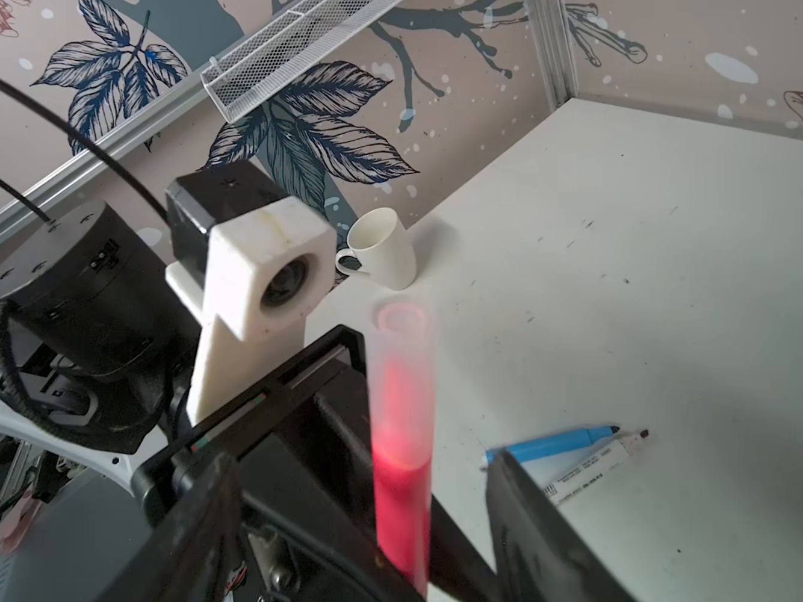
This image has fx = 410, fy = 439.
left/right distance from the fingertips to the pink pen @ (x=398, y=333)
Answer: 7 mm right
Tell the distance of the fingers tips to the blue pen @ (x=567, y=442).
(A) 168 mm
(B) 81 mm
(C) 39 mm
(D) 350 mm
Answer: D
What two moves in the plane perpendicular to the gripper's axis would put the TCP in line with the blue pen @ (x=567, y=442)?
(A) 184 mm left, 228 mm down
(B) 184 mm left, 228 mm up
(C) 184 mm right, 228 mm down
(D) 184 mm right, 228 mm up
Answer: C
